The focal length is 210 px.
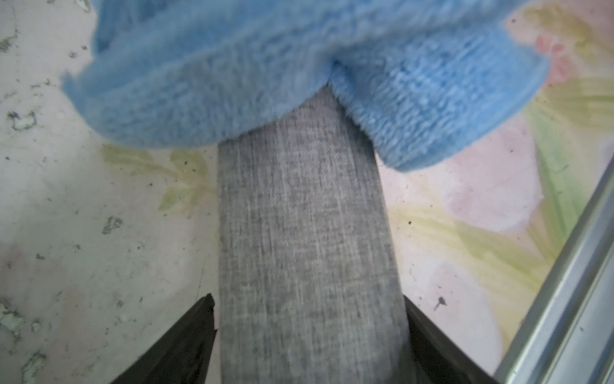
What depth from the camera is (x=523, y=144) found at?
0.416 ft

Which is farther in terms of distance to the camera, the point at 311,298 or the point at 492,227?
the point at 492,227

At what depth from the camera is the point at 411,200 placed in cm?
11.8

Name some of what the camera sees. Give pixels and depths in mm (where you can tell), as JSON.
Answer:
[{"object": "fluffy blue cloth", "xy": [232, 66]}, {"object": "grey fabric eyeglass case", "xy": [299, 216], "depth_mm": 68}]

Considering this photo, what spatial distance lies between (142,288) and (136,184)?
48 mm

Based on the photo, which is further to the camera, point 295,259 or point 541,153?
point 541,153

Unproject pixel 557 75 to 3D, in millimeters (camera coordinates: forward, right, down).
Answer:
(132, 157, -65)

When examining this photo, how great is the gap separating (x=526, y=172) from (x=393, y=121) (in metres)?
0.12

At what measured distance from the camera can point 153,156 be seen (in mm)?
109

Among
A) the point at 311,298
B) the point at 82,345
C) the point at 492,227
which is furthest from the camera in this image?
the point at 492,227

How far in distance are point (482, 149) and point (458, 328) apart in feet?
0.31

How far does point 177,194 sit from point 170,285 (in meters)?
0.04

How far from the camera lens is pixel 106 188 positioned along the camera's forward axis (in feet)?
0.35

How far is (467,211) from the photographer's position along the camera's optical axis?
0.12 m

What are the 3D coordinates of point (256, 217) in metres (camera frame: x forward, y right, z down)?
(0.068, -0.015, 0.009)

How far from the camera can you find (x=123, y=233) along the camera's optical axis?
0.10 m

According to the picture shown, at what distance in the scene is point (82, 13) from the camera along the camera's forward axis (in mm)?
111

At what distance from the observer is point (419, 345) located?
7.1cm
